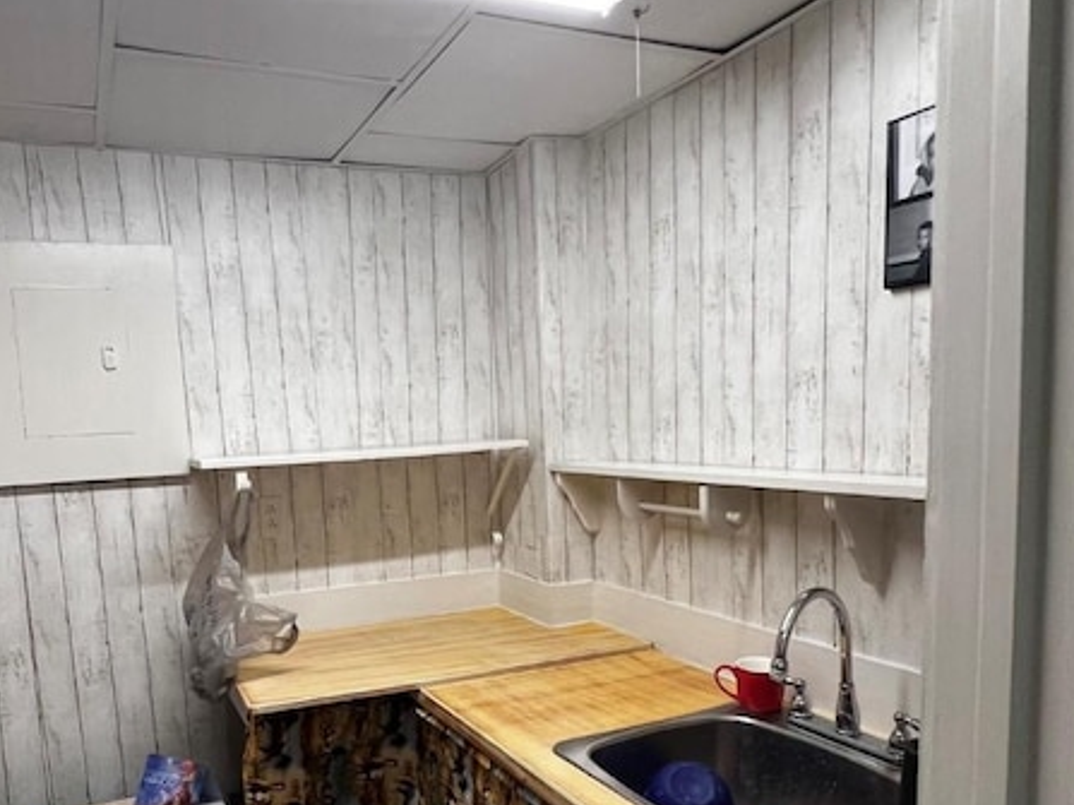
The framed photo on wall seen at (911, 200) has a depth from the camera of 1.58 m.
